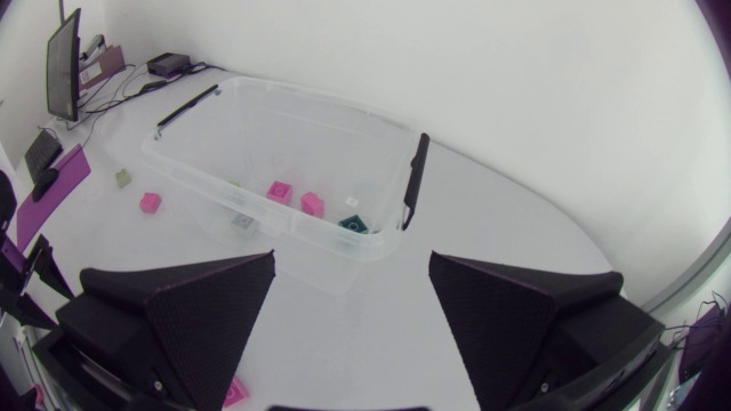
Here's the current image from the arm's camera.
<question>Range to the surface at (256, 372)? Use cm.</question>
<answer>I'd estimate 23.0 centimetres.</answer>
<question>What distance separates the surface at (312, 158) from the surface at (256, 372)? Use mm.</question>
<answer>Somewhere around 294 millimetres.</answer>
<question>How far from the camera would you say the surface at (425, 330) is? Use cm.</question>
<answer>Depth: 29.1 centimetres.</answer>
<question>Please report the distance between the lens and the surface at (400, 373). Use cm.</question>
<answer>About 24.9 centimetres from the camera.</answer>
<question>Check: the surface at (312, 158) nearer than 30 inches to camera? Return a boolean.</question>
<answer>True</answer>
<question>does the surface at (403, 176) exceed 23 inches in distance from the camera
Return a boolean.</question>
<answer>False</answer>
